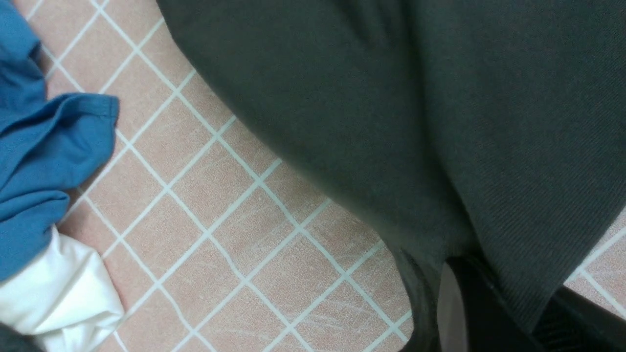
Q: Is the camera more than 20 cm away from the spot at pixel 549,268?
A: No
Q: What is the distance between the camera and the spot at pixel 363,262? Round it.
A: 26 cm
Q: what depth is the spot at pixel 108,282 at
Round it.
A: 29 cm
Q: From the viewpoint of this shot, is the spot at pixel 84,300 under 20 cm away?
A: No
